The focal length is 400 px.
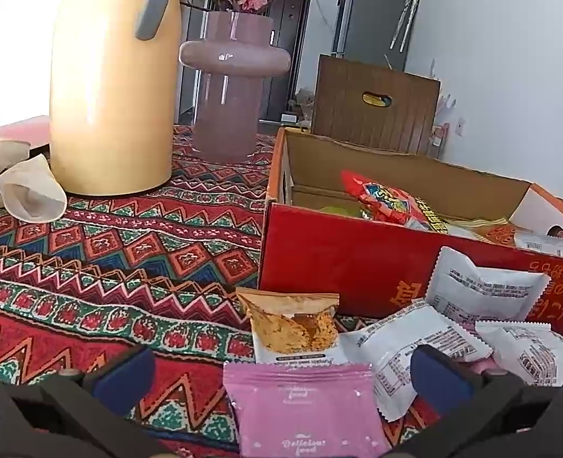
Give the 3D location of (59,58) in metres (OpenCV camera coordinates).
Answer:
(-0.211, -0.166, 0.314)

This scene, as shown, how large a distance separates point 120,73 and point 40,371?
26.4 centimetres

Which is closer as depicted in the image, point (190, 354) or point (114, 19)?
point (190, 354)

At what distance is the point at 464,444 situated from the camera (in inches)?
2.43

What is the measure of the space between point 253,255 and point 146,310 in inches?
4.04

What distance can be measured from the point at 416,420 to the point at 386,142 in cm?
113.7

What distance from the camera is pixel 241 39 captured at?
465 millimetres

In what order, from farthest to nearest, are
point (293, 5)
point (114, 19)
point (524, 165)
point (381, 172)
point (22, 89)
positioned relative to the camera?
point (293, 5)
point (22, 89)
point (524, 165)
point (381, 172)
point (114, 19)

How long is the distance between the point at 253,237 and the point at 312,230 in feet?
0.377

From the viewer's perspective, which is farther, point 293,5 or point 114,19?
point 293,5

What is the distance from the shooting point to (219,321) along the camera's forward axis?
231 millimetres

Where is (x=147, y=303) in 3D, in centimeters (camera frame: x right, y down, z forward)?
(-8.3, 4.5, 23.4)

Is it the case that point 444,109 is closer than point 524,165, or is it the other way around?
point 524,165

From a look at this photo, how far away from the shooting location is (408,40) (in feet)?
9.036

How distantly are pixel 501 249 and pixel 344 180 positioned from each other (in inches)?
6.41

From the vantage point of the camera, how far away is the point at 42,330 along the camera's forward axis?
0.194m

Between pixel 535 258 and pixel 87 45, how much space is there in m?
0.398

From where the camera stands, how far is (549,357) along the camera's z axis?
16.2 centimetres

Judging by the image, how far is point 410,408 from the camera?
0.615 feet

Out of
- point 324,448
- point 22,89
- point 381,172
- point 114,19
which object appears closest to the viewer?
point 324,448

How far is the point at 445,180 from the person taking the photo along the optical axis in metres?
0.439

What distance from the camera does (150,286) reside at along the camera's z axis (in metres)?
0.252

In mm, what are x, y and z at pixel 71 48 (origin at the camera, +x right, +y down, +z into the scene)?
(-193, -169, 306)
